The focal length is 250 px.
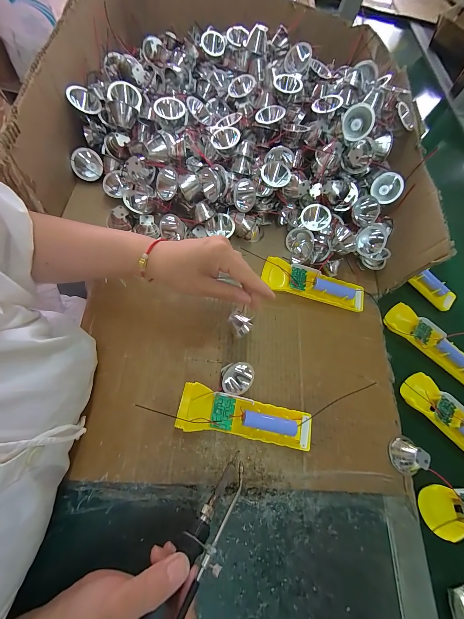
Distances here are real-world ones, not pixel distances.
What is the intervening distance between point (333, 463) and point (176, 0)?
0.81m

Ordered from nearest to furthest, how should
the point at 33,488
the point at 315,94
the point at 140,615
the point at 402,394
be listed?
the point at 140,615 < the point at 33,488 < the point at 402,394 < the point at 315,94

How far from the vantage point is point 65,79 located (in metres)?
0.33

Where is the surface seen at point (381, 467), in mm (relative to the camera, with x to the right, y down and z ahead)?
(180, 190, 303)

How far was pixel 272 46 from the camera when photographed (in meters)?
0.40

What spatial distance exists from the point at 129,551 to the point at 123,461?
81mm

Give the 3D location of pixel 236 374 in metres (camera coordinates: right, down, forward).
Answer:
(0.006, 0.083, 0.321)

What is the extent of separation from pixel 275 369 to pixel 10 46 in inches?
61.81

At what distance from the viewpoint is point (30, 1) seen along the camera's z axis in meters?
0.87

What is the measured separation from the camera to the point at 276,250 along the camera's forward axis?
0.42 m

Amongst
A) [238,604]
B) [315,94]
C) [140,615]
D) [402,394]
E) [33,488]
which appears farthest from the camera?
[315,94]

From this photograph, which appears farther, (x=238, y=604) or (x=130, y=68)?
(x=130, y=68)

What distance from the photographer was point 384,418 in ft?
1.07

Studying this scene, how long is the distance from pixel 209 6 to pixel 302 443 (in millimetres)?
759

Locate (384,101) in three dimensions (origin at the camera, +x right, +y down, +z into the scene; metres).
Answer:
(0.210, -0.287, 0.347)

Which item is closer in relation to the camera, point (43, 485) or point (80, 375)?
point (43, 485)

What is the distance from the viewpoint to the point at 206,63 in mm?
442

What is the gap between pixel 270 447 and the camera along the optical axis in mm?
304

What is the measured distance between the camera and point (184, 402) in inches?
11.78

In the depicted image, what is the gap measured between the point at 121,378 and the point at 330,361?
281mm

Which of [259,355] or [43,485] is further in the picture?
[259,355]

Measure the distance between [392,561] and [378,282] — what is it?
34.3cm

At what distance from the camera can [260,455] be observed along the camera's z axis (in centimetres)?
29.9
